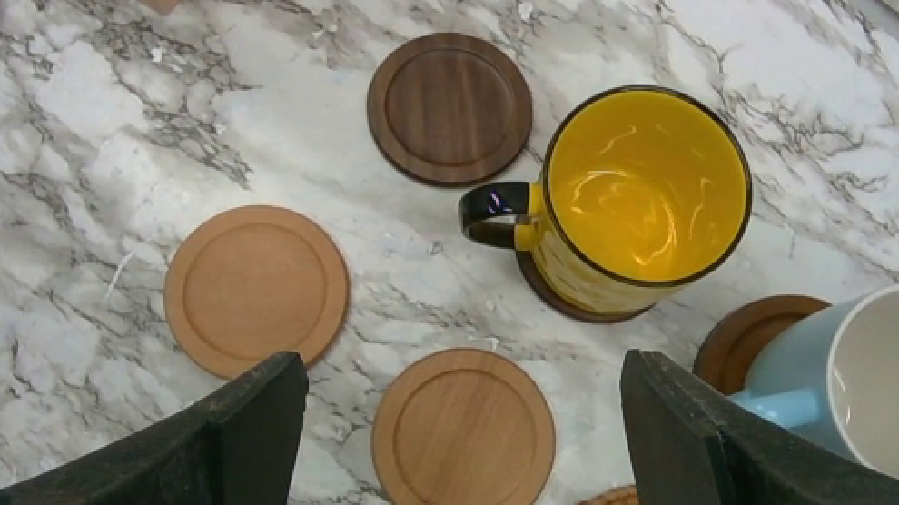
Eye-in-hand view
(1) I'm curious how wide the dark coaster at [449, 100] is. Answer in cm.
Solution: 8.9
